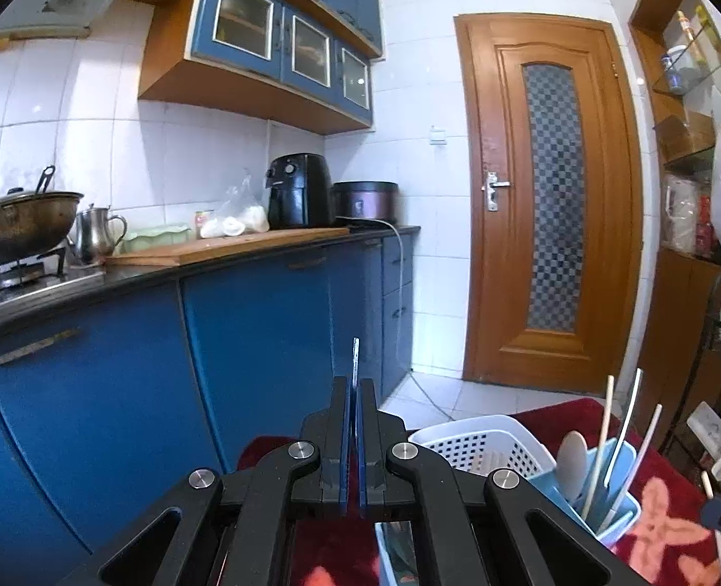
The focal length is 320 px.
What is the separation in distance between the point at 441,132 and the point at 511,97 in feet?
1.293

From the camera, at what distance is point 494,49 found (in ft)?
3.664

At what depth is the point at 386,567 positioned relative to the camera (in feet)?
0.360

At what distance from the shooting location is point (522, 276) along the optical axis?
134.9 centimetres

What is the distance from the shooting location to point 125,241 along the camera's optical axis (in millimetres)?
720

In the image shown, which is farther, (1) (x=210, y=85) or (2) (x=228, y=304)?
(1) (x=210, y=85)

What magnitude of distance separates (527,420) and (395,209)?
45.53 inches

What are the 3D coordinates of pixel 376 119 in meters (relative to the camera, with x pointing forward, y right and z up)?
(1.513, 0.085, 0.906)

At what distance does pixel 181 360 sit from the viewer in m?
0.504

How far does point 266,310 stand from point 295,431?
37.1 cm

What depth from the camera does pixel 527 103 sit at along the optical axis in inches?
44.92

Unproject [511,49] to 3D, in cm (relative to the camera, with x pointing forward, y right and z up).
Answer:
(108.3, 71.9, 116.8)

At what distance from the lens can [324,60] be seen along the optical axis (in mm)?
1075

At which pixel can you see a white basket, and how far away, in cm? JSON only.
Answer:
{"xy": [476, 446], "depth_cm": 30.2}

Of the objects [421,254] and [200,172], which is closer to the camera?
[200,172]

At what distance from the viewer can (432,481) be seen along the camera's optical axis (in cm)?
6.4

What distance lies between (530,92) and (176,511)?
1.671 meters

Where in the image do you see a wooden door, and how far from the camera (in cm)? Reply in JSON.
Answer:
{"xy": [550, 206], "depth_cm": 122.7}

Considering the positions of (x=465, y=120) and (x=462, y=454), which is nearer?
(x=462, y=454)
